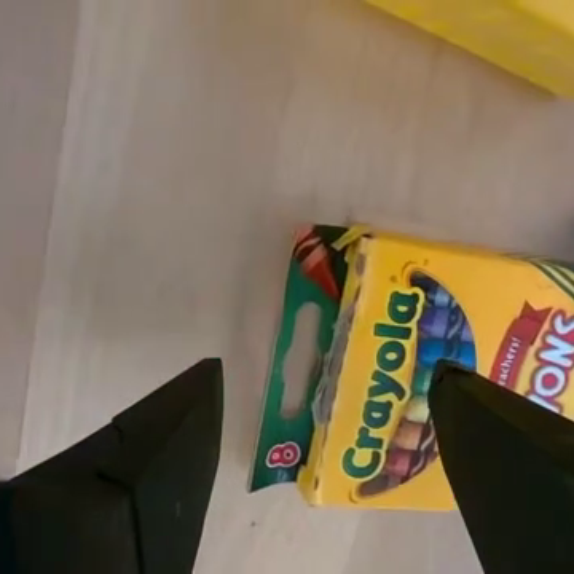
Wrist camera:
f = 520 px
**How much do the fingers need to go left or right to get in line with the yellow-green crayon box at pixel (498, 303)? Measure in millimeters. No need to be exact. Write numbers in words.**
right: forty-five millimetres

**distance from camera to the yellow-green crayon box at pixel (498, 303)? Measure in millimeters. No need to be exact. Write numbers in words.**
one hundred twenty-seven millimetres

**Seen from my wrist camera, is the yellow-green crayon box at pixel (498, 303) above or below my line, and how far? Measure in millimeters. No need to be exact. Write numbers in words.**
up: nine millimetres

